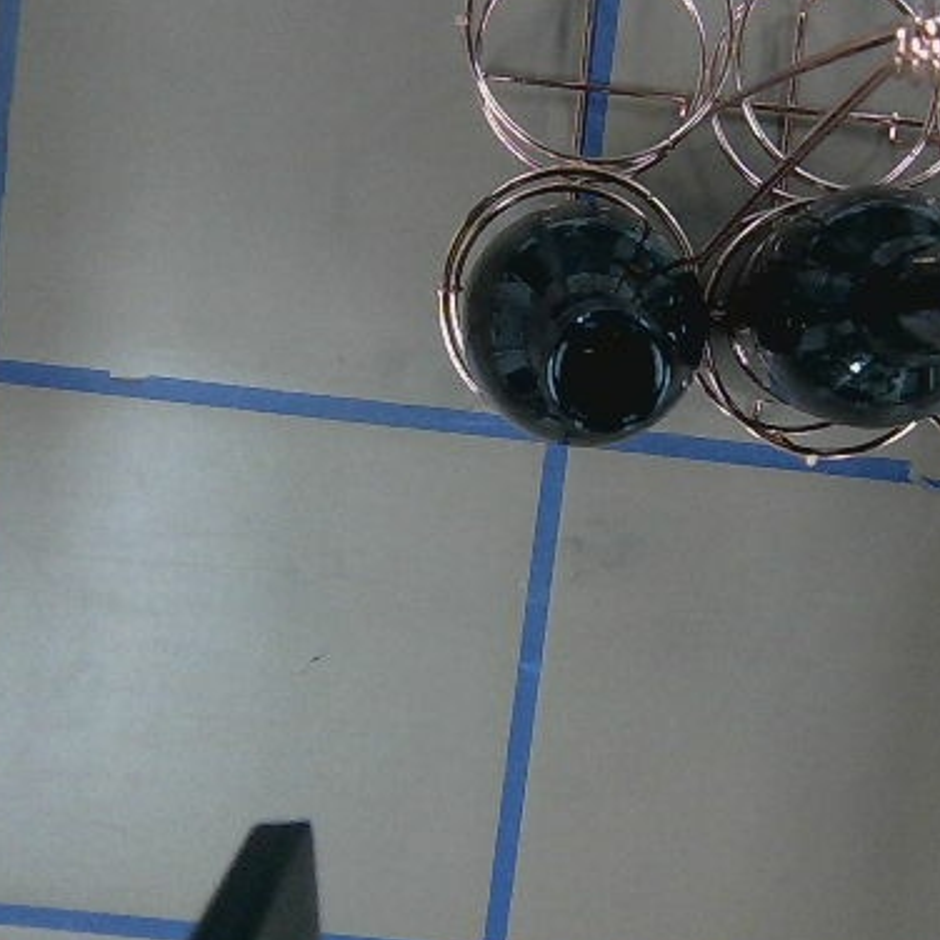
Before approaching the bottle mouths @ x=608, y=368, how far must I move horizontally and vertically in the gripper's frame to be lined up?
0.6 cm to the left / 6.0 cm up
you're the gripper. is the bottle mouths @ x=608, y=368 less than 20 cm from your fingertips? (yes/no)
Yes
